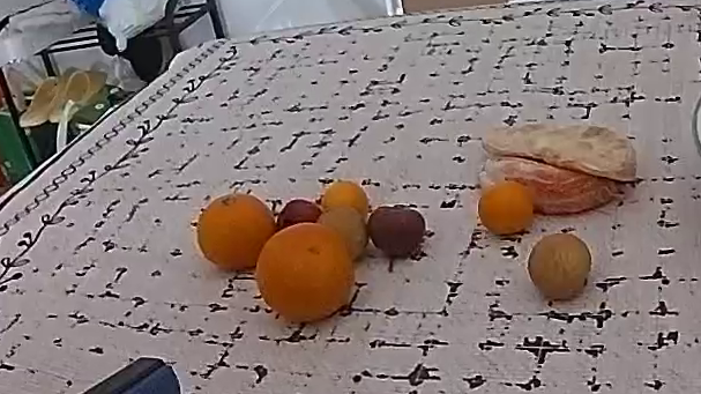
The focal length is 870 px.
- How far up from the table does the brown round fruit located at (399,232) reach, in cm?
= 1.7
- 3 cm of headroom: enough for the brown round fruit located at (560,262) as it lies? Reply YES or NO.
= YES
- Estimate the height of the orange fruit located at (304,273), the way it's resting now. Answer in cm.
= 3.3
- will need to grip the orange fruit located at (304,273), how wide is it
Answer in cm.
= 4.1
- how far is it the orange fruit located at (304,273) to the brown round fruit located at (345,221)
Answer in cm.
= 4.6
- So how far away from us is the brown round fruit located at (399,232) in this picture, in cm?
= 38.6
